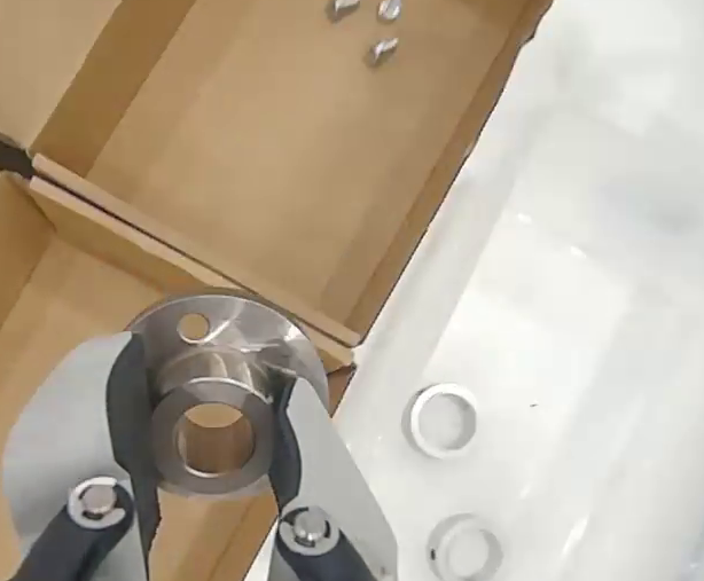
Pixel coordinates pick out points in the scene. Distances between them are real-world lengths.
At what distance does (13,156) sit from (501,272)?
1.052 ft

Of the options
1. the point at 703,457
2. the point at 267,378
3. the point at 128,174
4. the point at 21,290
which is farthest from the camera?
the point at 703,457

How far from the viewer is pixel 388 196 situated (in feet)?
1.325

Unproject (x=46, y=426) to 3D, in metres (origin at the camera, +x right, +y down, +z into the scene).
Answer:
(-0.054, 0.024, 0.088)

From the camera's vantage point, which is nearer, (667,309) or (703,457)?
(703,457)

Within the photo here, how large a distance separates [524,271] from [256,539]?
25.8 cm

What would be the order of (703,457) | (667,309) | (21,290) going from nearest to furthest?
(21,290), (703,457), (667,309)

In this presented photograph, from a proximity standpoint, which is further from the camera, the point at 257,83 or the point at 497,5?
the point at 497,5

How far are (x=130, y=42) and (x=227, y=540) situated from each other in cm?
31.8

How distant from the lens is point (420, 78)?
429 millimetres

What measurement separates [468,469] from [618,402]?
117mm

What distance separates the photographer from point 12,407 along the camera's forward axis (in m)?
0.308

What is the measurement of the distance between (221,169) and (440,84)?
0.163 m

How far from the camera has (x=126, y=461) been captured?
91 mm

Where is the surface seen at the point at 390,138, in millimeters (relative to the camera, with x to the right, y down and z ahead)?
(23, -102, 414)

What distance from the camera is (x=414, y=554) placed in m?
0.359

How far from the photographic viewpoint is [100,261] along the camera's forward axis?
343mm

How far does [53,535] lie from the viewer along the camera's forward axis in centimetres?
7.0

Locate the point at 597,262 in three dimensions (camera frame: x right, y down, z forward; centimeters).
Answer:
(16.6, -1.6, 43.8)

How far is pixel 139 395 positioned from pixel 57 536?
0.134 feet

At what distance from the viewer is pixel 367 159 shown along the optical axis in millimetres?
406

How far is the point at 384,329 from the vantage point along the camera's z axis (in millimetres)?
384

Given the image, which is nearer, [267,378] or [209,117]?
[267,378]
